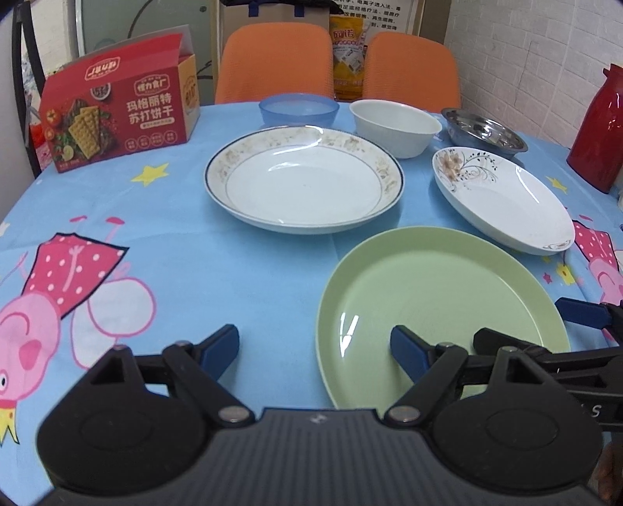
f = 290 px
Question: whats closer to the camera the rimmed plate at <304, 179> or the point at <242, 373>
Answer: the point at <242, 373>

Question: What depth does the camera see the point at <499, 57> at? Measure in inches.
Answer: 27.9 inches

Question: How far is the rimmed plate at <304, 179> away from the point at <242, 373>? Measure in inches.
Answer: 7.4 inches

Question: The point at <364, 286> is how far from the camera? Measure in inches.
Answer: 7.4 inches

